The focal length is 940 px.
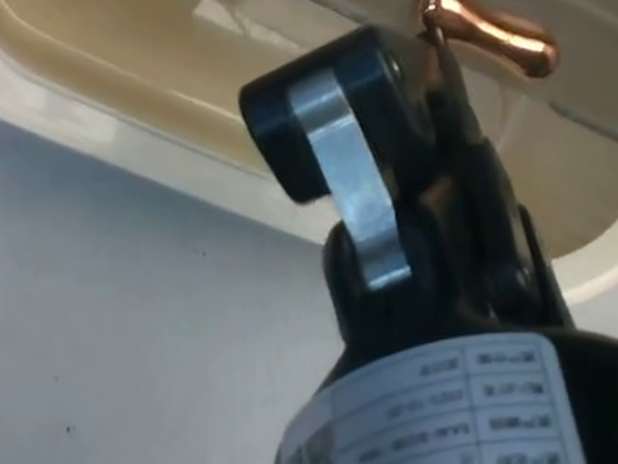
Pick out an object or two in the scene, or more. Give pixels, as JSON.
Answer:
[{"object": "small copper handle", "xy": [488, 38]}]

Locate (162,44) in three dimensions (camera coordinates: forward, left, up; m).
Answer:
(0.483, 0.075, 0.097)

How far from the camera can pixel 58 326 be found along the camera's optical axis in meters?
0.51

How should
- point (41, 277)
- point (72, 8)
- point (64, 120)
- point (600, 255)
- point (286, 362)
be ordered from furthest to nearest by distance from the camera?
point (286, 362) → point (41, 277) → point (72, 8) → point (600, 255) → point (64, 120)

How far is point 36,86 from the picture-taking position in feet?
1.14

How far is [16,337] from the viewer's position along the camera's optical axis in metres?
0.51

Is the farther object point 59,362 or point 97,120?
point 59,362

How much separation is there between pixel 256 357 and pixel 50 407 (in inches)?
4.64

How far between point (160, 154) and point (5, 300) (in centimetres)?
18.6

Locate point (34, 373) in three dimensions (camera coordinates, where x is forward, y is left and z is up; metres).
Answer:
(0.517, 0.150, -0.077)

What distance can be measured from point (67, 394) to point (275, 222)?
208 millimetres

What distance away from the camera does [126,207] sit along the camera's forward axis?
0.51m

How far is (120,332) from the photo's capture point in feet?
1.72

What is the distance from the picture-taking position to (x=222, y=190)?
0.37 metres

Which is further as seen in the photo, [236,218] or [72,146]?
[236,218]

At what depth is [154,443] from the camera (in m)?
0.55

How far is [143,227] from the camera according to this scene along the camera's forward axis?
0.51m

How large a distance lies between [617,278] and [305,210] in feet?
0.47
